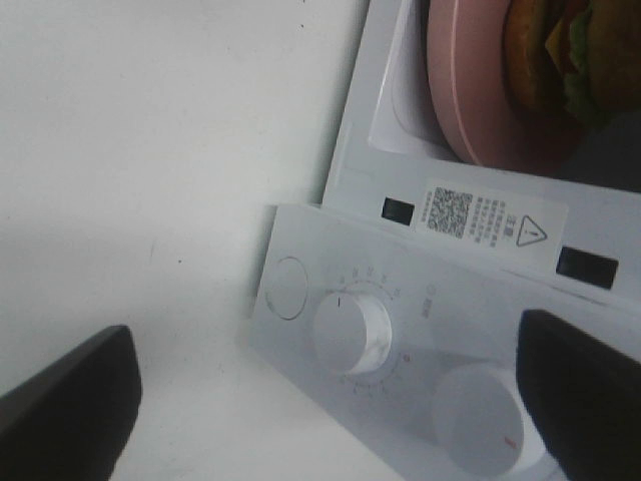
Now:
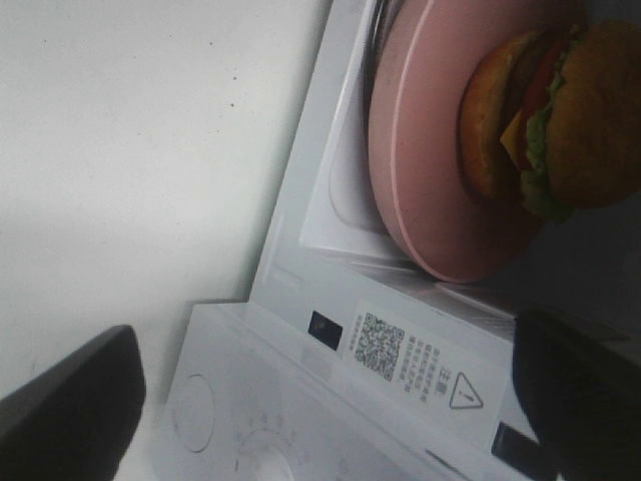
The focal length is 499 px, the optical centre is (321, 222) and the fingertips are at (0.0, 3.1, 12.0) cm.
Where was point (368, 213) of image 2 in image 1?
[424, 126]
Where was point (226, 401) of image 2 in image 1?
[318, 270]
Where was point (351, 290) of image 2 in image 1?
[419, 172]
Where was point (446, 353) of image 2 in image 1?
[511, 203]
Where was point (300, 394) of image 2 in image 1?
[388, 244]
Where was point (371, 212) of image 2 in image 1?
[426, 125]
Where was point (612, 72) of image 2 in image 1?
out of view
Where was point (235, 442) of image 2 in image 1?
[330, 295]
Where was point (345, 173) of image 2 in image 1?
[405, 83]
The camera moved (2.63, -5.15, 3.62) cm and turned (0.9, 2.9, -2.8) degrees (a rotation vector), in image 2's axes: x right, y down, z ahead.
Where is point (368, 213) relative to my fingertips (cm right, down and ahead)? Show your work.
Match in image 1: (424, 126)
Lens distortion: small
Corrected for the turn = (424, 126) rotated by (-0.9, -2.9, 2.8) degrees = (402, 139)
Parallax in y = 139 - 213 = -74 px
Pixels from centre = 139 - 222 = -83 px
Depth = (focal length * move down - pixels from centre * move ahead) / parallax = (499 * (-5.15) - (-83) * 3.62) / (-74) = (-2569.85 - (-300.46)) / (-74) = -2269.39 / (-74) = 30.7 cm
Right of the camera = (x - centre x) * depth / focal length = (368 - 321) * 30.7 / 499 = 2.9 cm
Down from the camera = (y - centre y) * depth / focal length = (213 - 222) * 30.7 / 499 = -0.6 cm
Offset = (right, down, depth) - fingertips = (2.9, -0.6, 30.7) - (0.0, 3.1, 12.0) = (2.9, -3.7, 18.7) cm
Would the fingertips close on that exact spot? no
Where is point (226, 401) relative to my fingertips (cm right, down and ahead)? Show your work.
Match in image 1: (318, 270)
Lens distortion: small
Corrected for the turn = (318, 270) rotated by (-0.9, -2.9, 2.8) degrees = (290, 277)
Parallax in y = 277 - 401 = -124 px
Pixels from centre = 277 - 222 = 55 px
Depth = (focal length * move down - pixels from centre * move ahead) / parallax = (499 * (-5.15) - 55 * 3.62) / (-124) = (-2569.85 - 199.1) / (-124) = -2768.95 / (-124) = 22.3 cm
Right of the camera = (x - centre x) * depth / focal length = (226 - 321) * 22.3 / 499 = -4.2 cm
Down from the camera = (y - centre y) * depth / focal length = (401 - 222) * 22.3 / 499 = 8.0 cm
Offset = (right, down, depth) - fingertips = (-4.2, 8.0, 22.3) - (0.0, 3.1, 12.0) = (-4.2, 4.9, 10.3) cm
Would the fingertips close on that exact spot? no
